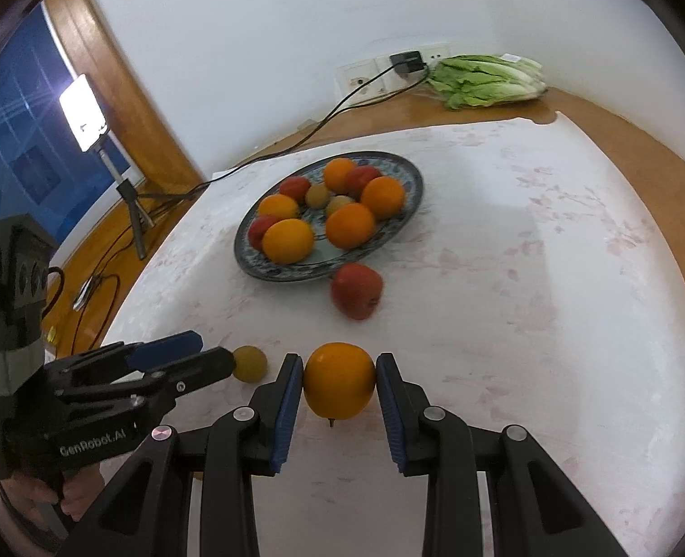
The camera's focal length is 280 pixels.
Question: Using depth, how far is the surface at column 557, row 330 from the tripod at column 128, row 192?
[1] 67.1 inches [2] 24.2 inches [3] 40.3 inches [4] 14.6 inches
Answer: 2

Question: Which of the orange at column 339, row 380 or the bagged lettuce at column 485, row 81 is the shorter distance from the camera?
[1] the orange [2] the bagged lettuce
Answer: 1

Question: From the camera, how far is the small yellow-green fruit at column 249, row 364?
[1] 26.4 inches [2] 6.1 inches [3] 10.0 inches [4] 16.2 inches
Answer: 2

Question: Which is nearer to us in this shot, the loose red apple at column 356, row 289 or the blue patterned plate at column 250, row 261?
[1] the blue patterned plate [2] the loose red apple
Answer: 2

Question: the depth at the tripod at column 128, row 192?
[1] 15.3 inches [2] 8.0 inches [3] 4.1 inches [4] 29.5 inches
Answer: 1

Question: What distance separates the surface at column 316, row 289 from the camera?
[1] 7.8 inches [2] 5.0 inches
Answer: 1

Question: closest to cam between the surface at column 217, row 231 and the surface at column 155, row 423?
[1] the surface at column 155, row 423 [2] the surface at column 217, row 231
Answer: 1

